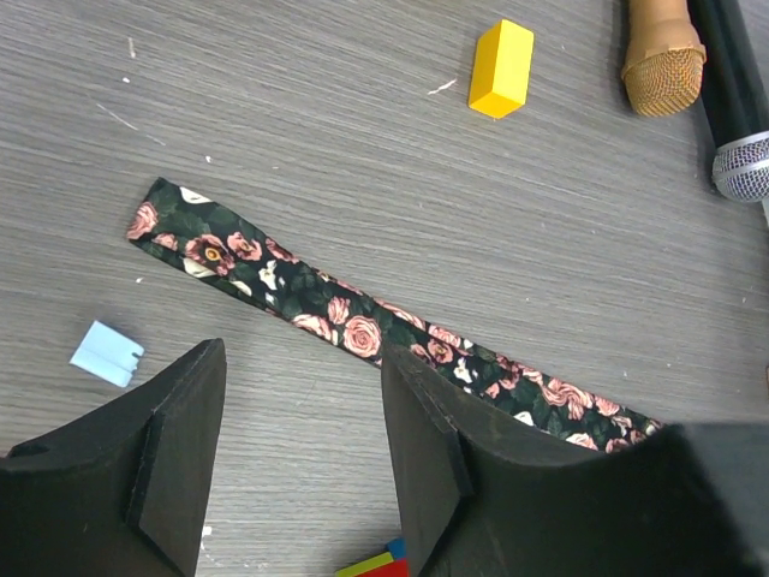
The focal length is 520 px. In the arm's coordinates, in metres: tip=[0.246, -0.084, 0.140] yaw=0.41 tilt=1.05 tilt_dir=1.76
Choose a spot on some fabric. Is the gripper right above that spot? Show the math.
Fabric: at (184, 228)
Where the gripper would land: (214, 356)
Gap right in the picture ≈ -0.020 m
Gap up in the picture ≈ 0.060 m
Picture right, in the arm's axes = (cos(yaw), sin(yaw)) = (cos(0.41), sin(0.41)) = (0.917, 0.399)
Picture up, in the arm's axes = (-sin(yaw), cos(yaw)) = (-0.399, 0.917)
Move = gap right × picture right + gap up × picture up = -0.020 × (0.917, 0.399) + 0.060 × (-0.399, 0.917) = (-0.042, 0.047) m
New position = tip + move = (0.246, -0.084) + (-0.042, 0.047) = (0.204, -0.037) m
Distance to move = √((-0.042)² + 0.047²) = 0.063 m
Lined up (within 0.02 m)? 0.063 ≥ 0.02, so no
